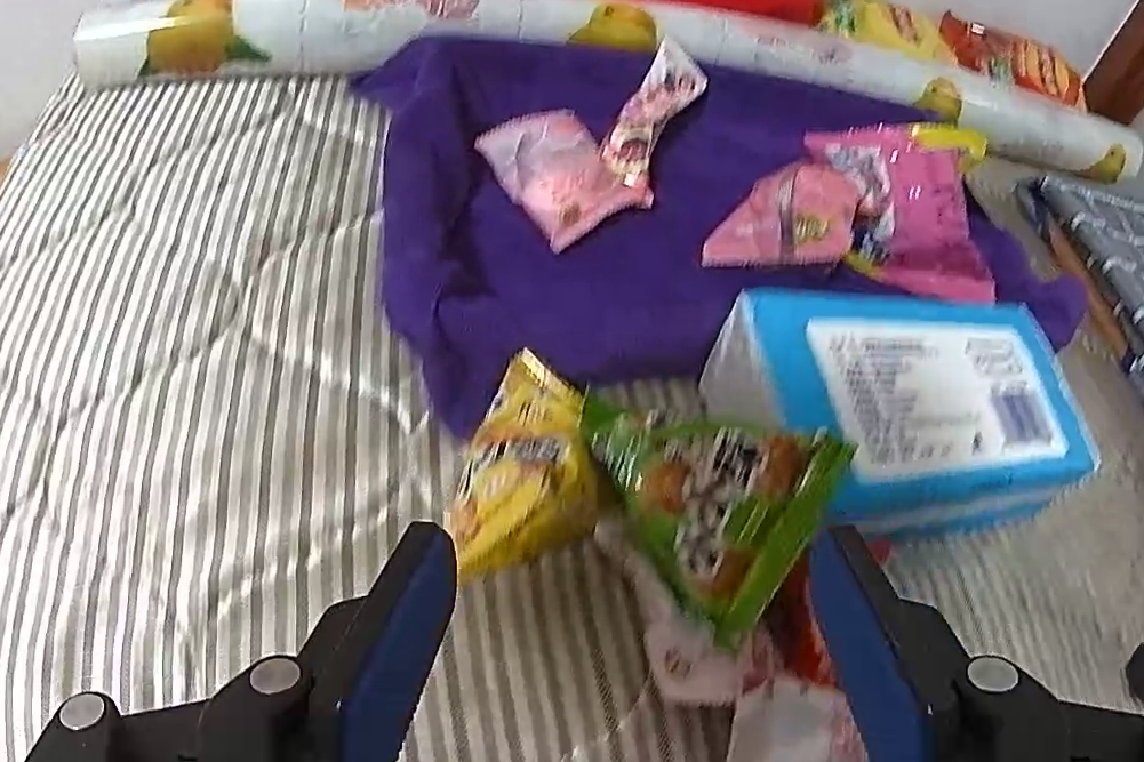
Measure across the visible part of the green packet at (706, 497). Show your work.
Physical span ≈ 5.8 cm
Edge pixels: (688, 609), (719, 422)
Apparent span = sqrt((719 - 688)^2 + (609 - 422)^2) = 190 px
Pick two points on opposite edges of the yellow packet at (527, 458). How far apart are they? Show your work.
Physical span ≈ 4.0 cm
Edge pixels: (462, 471), (586, 448)
Apparent span = sqrt((586 - 462)^2 + (471 - 448)^2) = 126 px
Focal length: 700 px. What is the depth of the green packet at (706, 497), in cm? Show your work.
Depth = focal length * physical span / apparent span = 700 * 5.8 / 190 = 21.4 cm
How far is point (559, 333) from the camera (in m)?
0.252
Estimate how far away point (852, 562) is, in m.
0.099
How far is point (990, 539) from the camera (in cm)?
28.4
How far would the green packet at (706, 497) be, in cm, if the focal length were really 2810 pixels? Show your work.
Depth = focal length * physical span / apparent span = 2810 * 5.8 / 190 = 85.8 cm
